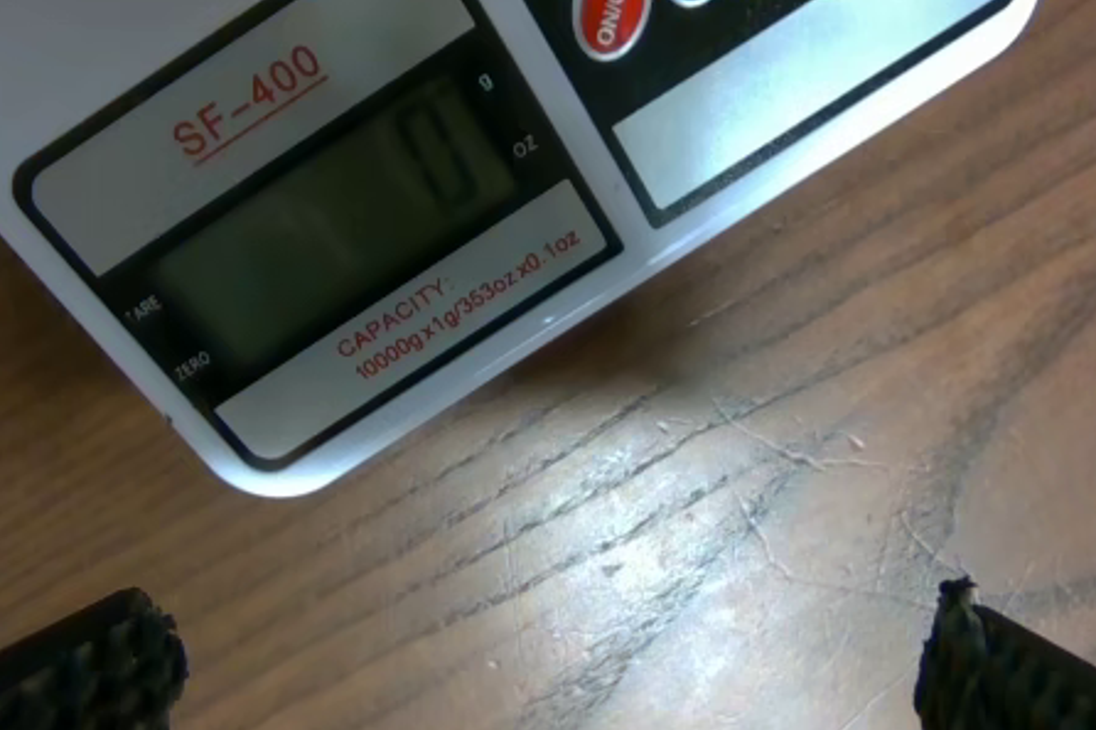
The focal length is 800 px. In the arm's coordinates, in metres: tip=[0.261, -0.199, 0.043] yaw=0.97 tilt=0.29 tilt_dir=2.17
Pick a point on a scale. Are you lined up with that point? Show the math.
Scale: pixel (337, 146)
Spot straight below the gripper: (520, 495)
Error right in the picture: about -0.028 m
Error up in the picture: about 0.060 m
Picture right, in the arm's axes = (cos(yaw), sin(yaw)) = (cos(0.97), sin(0.97)) = (0.565, 0.825)
Picture up, in the arm's axes = (-sin(yaw), cos(yaw)) = (-0.825, 0.565)
Move = error right * picture right + error up * picture up = -0.028 * (0.565, 0.825) + 0.060 * (-0.825, 0.565) = (-0.065, 0.011) m
Goal = tip + move = (0.261, -0.199) + (-0.065, 0.011) = (0.196, -0.188) m
Length of the move = sqrt((-0.065)^2 + 0.011^2) = 0.066 m
Lined up (within 0.02 m)? 0.066 >= 0.02, so no
